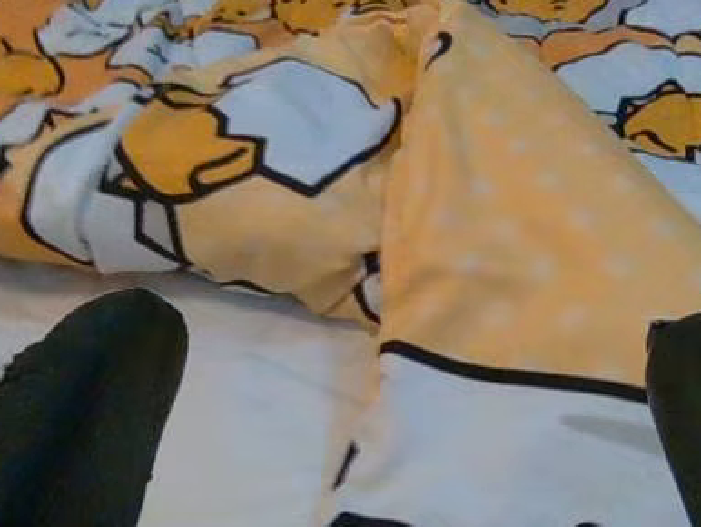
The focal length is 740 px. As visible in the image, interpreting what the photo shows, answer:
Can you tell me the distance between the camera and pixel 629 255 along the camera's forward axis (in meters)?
0.290

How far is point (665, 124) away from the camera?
458mm

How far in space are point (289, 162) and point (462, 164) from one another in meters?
0.085

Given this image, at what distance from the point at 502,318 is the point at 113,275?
0.753 feet

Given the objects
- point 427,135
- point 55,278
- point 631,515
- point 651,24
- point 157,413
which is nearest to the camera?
point 157,413

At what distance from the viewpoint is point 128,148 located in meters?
0.385

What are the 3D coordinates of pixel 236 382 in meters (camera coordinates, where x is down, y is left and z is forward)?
(0.056, 0.053, 0.348)

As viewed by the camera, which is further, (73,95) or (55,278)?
(73,95)

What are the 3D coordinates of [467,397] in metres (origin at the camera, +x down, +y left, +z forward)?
(0.051, -0.045, 0.283)

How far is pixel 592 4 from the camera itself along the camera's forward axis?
2.091ft

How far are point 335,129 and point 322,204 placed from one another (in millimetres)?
54

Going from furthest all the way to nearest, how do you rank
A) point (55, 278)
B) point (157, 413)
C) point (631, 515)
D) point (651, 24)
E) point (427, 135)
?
point (651, 24) → point (55, 278) → point (427, 135) → point (631, 515) → point (157, 413)

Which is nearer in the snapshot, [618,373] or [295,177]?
[618,373]

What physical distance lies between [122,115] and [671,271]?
29.3 centimetres

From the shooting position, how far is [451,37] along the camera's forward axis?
1.345 ft

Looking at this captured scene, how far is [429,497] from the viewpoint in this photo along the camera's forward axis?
264 millimetres

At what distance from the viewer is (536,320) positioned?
0.287 m

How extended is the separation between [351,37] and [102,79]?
24.8 cm

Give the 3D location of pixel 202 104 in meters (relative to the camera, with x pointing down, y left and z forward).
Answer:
(-0.087, 0.081, 0.408)

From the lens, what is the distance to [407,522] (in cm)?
26.0

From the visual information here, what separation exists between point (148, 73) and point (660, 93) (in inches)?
15.50

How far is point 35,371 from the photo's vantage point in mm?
75

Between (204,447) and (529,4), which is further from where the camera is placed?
(529,4)
